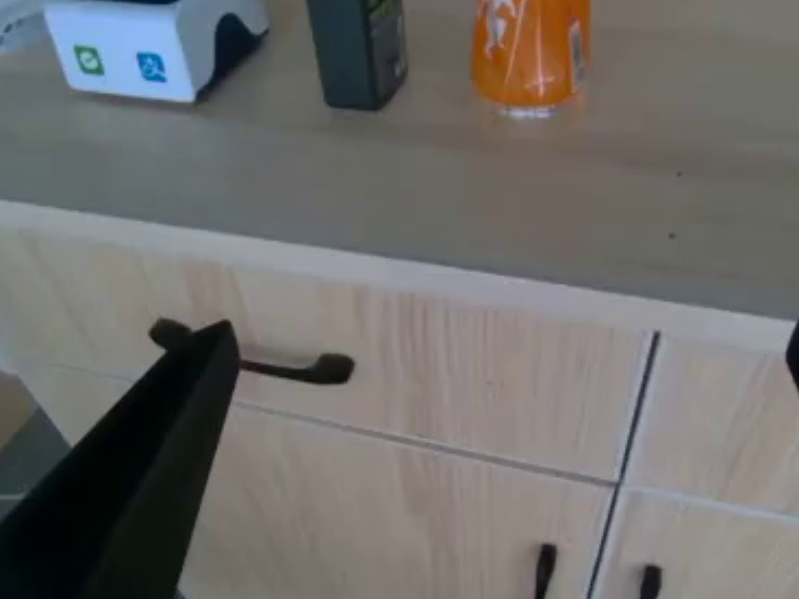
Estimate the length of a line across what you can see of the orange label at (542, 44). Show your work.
Actual size ≈ 6.2 cm
Edges: (474, 44), (587, 44)
Size in pixels = 587 - 474 = 113 px
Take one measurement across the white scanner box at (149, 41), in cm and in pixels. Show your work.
Actual size ≈ 12.7 cm
Edges: (55, 41), (259, 41)
Size in pixels = 259 - 55 = 204 px
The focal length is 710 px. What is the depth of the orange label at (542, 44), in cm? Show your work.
Depth = focal length · actual size / size in pixels = 710 · 6.2 / 113 = 39.0 cm
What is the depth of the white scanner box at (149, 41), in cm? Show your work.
Depth = focal length · actual size / size in pixels = 710 · 12.7 / 204 = 44.2 cm
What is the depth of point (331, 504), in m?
0.561
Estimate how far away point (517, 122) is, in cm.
42.4
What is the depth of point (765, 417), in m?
0.371
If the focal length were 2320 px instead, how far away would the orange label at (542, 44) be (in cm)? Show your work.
Depth = focal length · actual size / size in pixels = 2320 · 6.2 / 113 = 127.3 cm
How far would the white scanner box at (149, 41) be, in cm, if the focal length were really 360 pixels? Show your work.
Depth = focal length · actual size / size in pixels = 360 · 12.7 / 204 = 22.4 cm
